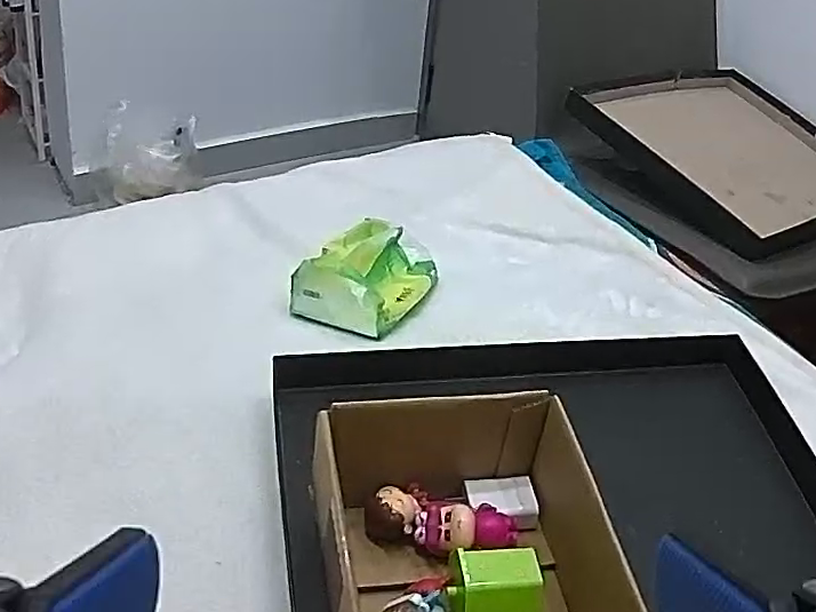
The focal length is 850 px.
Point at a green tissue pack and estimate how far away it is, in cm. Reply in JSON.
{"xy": [366, 278], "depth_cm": 77.5}
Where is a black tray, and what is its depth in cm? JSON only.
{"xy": [718, 421], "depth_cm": 70.1}
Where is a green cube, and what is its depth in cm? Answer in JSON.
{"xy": [497, 589], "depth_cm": 49.6}
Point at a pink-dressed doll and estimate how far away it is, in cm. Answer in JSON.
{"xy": [438, 518], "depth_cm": 54.8}
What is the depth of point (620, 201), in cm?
108.7
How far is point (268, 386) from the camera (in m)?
0.70
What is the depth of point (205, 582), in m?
0.53
